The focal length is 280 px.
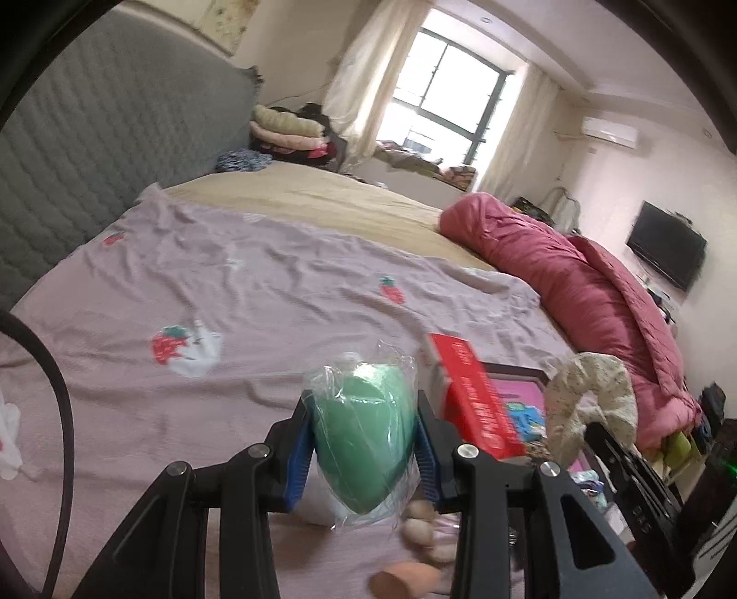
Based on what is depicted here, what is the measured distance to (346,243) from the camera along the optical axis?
63.0 cm

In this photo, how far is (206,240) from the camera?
1.520 feet

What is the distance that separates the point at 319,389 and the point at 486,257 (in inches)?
45.13

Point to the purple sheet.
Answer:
[231,300]

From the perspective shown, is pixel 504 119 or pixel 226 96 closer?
pixel 226 96

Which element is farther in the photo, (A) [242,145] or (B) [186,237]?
(A) [242,145]

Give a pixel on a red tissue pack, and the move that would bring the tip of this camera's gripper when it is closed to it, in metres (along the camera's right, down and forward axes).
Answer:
[475,406], offset (0.106, 0.046, 0.119)

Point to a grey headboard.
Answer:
(92,152)

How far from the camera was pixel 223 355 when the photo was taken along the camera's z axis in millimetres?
297

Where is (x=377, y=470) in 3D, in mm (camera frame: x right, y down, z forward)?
(4, 49, 84)

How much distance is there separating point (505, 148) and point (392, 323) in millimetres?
3101

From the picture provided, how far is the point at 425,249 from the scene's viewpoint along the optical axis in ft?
2.921

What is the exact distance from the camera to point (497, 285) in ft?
2.469

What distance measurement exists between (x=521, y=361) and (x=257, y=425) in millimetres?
500

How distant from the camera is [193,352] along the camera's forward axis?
0.914ft

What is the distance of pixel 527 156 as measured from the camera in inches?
97.86

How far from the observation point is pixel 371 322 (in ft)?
1.492

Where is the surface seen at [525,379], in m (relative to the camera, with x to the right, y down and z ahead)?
(0.296, 0.107, 0.455)

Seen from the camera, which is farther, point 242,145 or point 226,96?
point 242,145

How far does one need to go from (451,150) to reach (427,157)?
68.9 cm
